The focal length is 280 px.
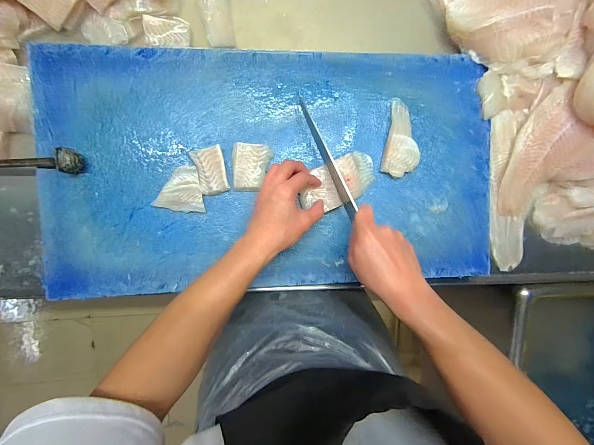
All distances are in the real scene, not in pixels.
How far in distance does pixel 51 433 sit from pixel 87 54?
47.0 cm

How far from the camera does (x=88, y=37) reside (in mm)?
420

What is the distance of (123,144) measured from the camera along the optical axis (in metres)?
0.43

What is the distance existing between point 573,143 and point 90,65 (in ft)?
2.52

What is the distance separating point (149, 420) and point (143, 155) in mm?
350

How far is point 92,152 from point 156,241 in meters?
0.16

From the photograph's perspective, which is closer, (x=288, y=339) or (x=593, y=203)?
(x=288, y=339)

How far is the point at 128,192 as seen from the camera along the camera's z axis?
439 mm

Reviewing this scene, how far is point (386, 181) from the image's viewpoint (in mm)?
474

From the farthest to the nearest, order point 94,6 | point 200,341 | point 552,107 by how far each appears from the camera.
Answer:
1. point 552,107
2. point 94,6
3. point 200,341

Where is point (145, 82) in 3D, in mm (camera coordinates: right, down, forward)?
(-229, -211, 426)

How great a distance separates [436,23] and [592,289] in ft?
2.19

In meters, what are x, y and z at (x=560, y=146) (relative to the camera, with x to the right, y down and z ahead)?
(0.436, -0.125, 0.467)

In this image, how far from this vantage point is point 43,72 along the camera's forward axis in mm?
407

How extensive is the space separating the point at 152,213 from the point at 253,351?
0.857 feet

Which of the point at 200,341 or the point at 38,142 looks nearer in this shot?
the point at 200,341

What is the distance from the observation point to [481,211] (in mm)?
494

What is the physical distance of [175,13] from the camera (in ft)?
1.41

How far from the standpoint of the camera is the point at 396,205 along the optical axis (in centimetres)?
47.8

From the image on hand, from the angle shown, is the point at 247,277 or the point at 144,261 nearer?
the point at 247,277

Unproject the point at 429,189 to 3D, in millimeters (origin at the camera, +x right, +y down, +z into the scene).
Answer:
(225, -56, 481)

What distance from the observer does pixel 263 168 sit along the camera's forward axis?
0.45 metres

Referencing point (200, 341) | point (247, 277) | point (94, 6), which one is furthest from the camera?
point (94, 6)
